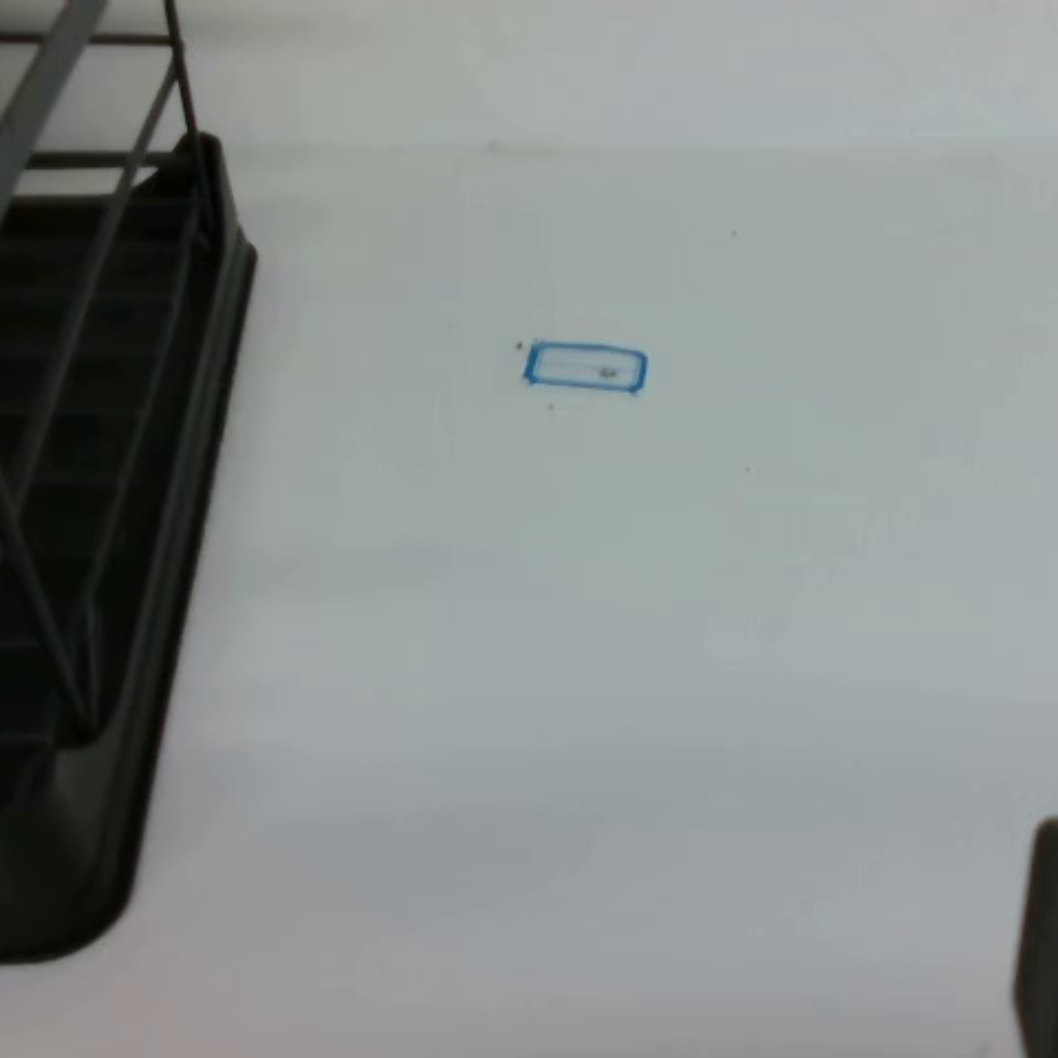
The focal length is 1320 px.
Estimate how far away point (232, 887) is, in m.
0.276
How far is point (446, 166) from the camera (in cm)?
50.5
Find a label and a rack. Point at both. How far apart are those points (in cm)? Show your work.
Label: pixel (583, 369), depth ≈ 41.7 cm
Rack: pixel (49, 530), depth ≈ 32.6 cm
Gap in the image plane ≈ 14.0 cm
Depth gap = 41.7 - 32.6 = 9.1 cm
Total distance = sqrt(gap in the image plane^2 + depth gap^2) = sqrt(14.0^2 + 9.1^2) = 16.7 cm
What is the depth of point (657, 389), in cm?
41.1
